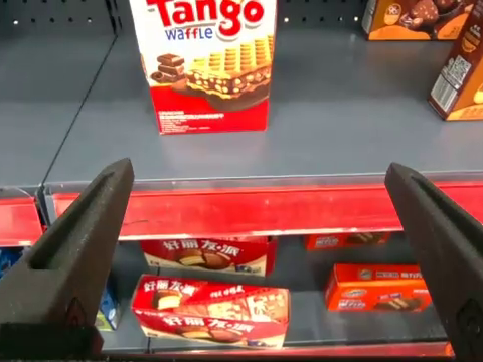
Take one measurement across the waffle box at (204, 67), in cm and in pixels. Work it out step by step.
Real size ≈ 9.2 cm
Endpoints: (143, 67), (272, 67)
Size in pixels = 272 − 143 = 129 px
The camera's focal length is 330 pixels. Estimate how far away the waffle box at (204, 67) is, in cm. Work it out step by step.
Distance from the camera = focal length × real size / size in pixels = 330 × 9.2 / 129 = 23.5 cm
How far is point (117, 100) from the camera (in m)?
0.31
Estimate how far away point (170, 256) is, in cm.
58.4
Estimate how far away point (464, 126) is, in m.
0.29
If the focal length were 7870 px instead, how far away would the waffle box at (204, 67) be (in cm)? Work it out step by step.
Distance from the camera = focal length × real size / size in pixels = 7870 × 9.2 / 129 = 561.3 cm
